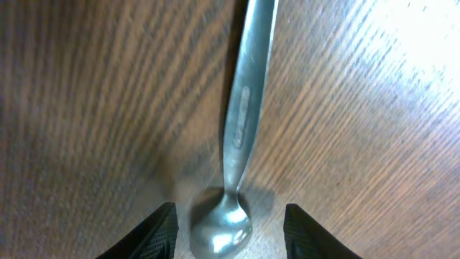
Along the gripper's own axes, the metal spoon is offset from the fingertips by 0.003 m to the left, 0.014 m down and 0.003 m forward.
